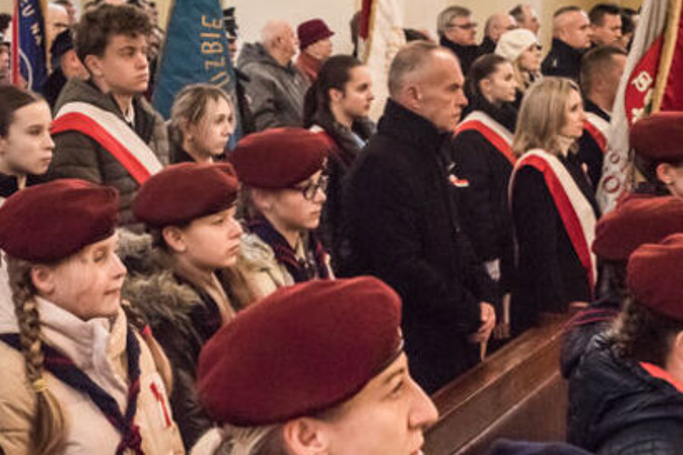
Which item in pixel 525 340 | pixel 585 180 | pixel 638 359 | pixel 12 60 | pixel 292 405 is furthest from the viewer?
pixel 12 60

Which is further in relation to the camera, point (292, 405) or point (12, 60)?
point (12, 60)

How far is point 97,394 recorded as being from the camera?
2.77 meters

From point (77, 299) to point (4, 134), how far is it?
191cm

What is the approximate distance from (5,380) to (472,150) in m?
3.60

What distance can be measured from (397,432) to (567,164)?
3768 millimetres

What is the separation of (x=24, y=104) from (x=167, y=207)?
138cm

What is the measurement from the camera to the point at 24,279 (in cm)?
281

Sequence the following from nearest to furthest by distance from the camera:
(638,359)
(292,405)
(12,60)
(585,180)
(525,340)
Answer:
(292,405), (638,359), (525,340), (585,180), (12,60)

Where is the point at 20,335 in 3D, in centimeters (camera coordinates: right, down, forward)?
(-63, 21, 274)

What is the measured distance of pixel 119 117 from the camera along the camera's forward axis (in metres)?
5.08

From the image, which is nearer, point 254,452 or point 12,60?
point 254,452

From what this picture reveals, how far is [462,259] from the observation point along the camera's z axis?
518cm

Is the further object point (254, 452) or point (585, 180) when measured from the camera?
point (585, 180)

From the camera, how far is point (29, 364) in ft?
8.92

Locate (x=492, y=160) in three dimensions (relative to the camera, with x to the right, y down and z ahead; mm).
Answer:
(648, -287, 6093)

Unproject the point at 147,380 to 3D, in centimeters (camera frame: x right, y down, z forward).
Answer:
(-41, 33, 295)

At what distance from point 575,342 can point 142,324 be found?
3.22ft

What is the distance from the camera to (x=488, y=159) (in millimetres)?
6073

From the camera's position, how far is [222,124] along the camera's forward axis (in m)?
5.04

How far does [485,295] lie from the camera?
543cm

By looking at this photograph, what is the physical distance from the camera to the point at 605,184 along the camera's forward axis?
19.0ft

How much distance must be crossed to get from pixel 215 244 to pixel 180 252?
93mm
